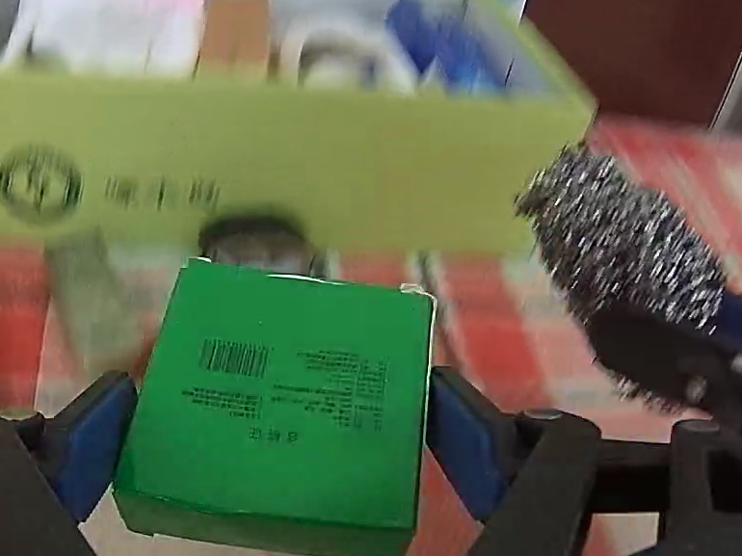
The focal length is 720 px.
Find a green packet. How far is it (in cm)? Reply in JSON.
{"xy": [276, 431], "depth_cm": 13.4}
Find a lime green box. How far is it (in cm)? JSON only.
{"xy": [35, 152], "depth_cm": 26.9}
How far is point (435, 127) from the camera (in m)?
0.281
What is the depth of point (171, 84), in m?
0.257
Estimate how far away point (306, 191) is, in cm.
29.6
